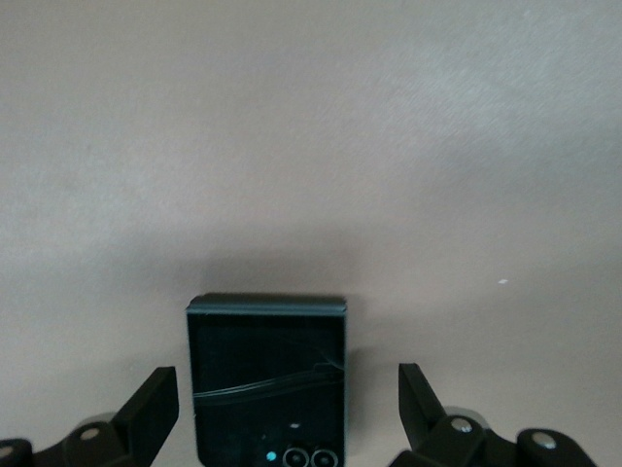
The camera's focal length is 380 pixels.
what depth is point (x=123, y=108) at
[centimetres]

17.0 cm

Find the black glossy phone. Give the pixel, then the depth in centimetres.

(x=266, y=376), 16.5 cm

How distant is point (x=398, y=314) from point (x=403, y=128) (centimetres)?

8.3 cm

